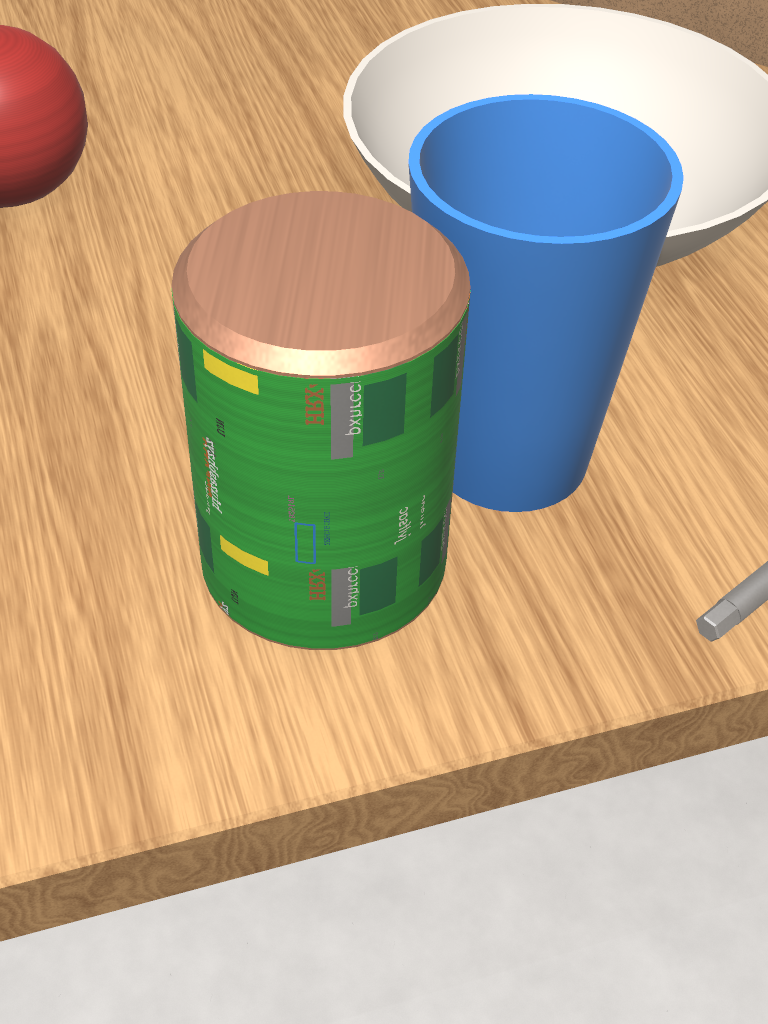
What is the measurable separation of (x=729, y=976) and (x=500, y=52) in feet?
2.783

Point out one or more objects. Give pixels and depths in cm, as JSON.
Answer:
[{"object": "can", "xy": [322, 412], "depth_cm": 31.7}]

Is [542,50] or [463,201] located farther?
[542,50]

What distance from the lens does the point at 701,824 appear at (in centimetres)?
123.6

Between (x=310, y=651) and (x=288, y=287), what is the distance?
0.113 metres

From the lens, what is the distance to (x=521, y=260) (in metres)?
0.347

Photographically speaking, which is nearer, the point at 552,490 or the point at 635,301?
the point at 635,301

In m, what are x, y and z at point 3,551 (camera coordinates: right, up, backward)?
(-0.116, -0.012, -0.411)

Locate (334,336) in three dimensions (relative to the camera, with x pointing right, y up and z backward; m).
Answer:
(-0.011, 0.041, -0.313)

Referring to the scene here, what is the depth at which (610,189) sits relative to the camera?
15.67 inches

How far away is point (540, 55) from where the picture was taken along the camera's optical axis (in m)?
0.575

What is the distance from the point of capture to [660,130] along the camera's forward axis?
0.563 metres

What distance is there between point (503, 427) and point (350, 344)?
0.098m

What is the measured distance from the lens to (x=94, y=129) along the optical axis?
1.905 ft

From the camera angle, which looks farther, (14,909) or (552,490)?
(552,490)

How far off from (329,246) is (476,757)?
14.1cm

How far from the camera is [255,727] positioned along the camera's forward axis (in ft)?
1.210

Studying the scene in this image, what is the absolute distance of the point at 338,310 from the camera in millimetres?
320
